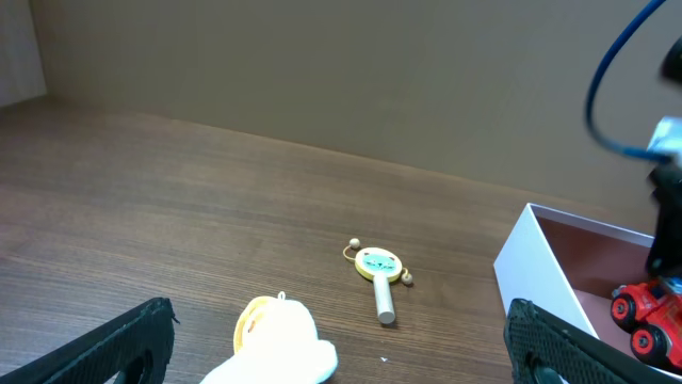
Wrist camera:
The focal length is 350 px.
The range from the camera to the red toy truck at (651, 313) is 32.5 centimeters.
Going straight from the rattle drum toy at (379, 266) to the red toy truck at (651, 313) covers 26.0 centimeters.
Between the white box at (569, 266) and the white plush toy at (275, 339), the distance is 34.4 centimeters.
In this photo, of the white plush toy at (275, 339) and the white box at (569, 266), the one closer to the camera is the white plush toy.
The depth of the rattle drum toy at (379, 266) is 35.8 centimeters.
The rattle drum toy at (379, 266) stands 1.7 centimeters high.
